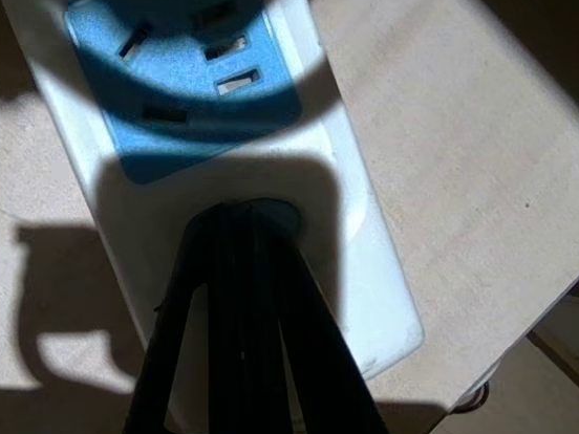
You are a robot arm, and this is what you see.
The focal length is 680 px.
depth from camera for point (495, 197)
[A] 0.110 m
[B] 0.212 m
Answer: [B]
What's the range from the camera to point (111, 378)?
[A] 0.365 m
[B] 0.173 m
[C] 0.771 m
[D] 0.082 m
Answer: [B]
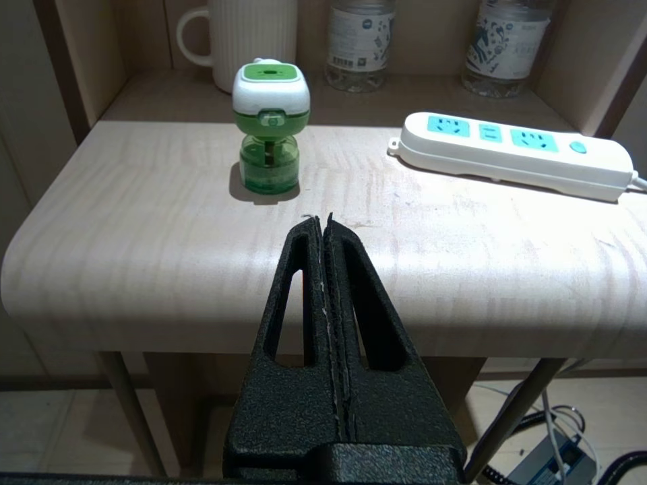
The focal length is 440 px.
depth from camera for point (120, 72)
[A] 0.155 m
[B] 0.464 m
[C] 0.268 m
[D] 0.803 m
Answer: [B]
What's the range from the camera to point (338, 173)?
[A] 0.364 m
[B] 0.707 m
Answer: [A]
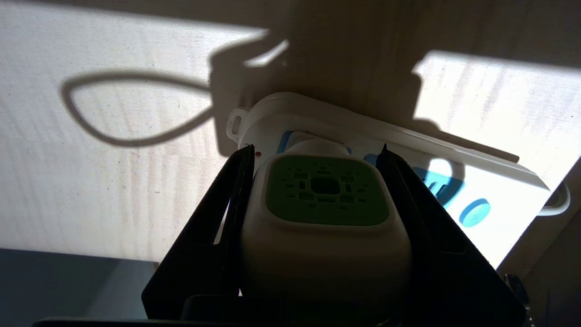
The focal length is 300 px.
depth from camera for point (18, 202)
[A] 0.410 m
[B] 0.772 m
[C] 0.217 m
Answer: [C]
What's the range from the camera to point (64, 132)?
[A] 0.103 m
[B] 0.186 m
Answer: [B]
